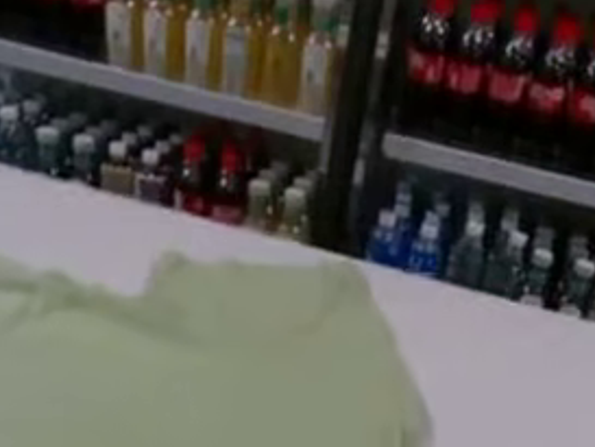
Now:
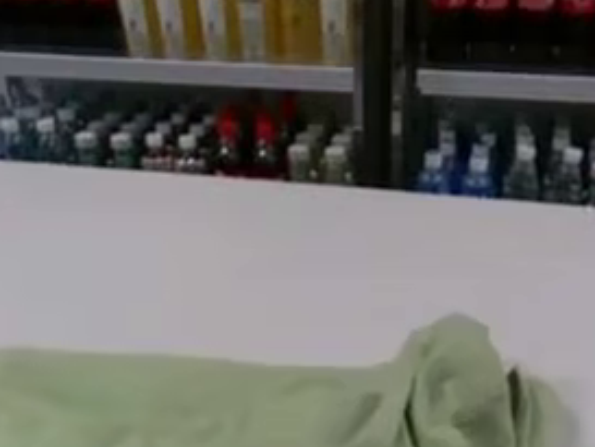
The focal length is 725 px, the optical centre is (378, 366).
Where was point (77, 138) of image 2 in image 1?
[39, 132]
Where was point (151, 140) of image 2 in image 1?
[114, 149]
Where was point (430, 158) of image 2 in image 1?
[384, 216]
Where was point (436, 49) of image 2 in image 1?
[406, 117]
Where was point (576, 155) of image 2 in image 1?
[521, 239]
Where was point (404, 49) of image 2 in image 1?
[378, 104]
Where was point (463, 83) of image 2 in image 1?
[425, 153]
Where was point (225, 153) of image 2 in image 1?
[187, 175]
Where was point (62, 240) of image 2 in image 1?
[14, 251]
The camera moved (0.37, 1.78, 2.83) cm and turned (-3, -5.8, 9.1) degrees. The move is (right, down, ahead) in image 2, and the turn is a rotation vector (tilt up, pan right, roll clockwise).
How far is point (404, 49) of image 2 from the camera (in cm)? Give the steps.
Match in image 1: (378, 104)
Lens distortion: small
With the camera's turn undone = (378, 104) rotated by (3, 5.8, -9.1) degrees = (407, 57)
Disparity in y = 57 - 49 = 8 px, too small to triangulate
Depth ≈ 117.1 cm
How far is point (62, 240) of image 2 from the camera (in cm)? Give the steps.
Match in image 1: (14, 251)
Lens distortion: small
With the camera's turn undone = (14, 251) rotated by (3, 5.8, -9.1) degrees = (83, 269)
Disparity in y = 269 - 240 = 29 px
Pixels from centre = 269 - 366 = -97 px
Depth = (focal length * move down - pixels from centre * move ahead) / disparity = (725 * 1.78 - (-97) * 2.83) / 29 = (1290.5 - (-274.51)) / 29 = 1565.01 / 29 = 54.0 cm
